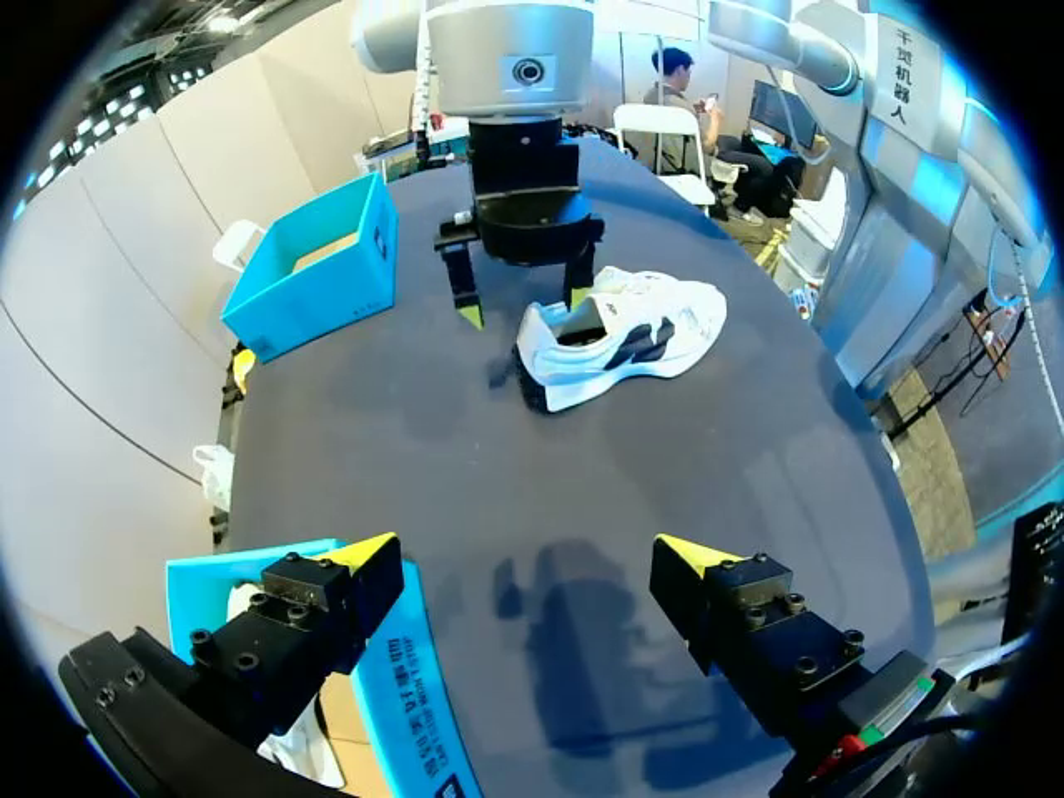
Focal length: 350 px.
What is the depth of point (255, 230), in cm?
137.5
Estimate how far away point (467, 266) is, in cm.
26.6
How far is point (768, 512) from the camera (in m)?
0.31
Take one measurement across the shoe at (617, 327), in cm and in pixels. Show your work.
Physical size: about 12.7 cm
Opposite edges: (601, 271), (633, 377)
Apparent size = sqrt((633 - 601)^2 + (377 - 271)^2) = 111 px
